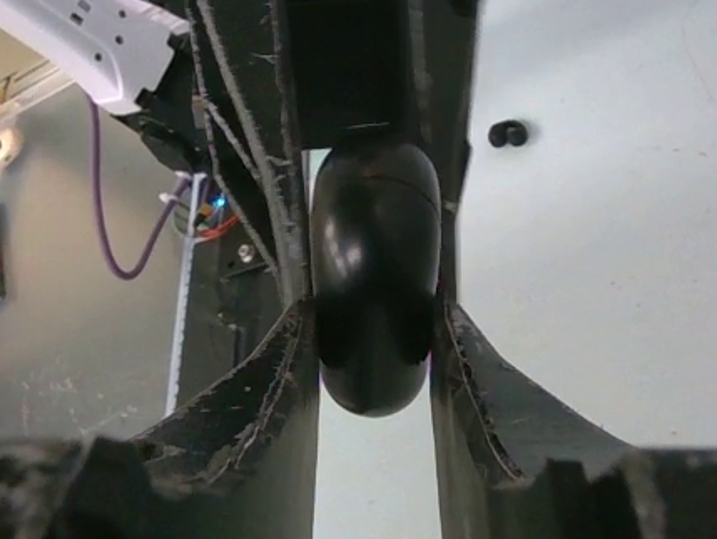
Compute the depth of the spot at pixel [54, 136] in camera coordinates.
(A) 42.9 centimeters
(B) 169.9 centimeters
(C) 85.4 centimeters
C

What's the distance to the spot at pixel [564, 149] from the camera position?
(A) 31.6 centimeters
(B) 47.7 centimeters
B

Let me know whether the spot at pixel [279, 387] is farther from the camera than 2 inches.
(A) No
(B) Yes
B

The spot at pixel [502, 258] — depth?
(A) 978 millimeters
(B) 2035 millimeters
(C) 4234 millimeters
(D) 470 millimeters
D

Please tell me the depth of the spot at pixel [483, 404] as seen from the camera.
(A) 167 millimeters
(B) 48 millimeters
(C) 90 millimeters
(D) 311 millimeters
C

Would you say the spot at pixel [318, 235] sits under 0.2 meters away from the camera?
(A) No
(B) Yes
B

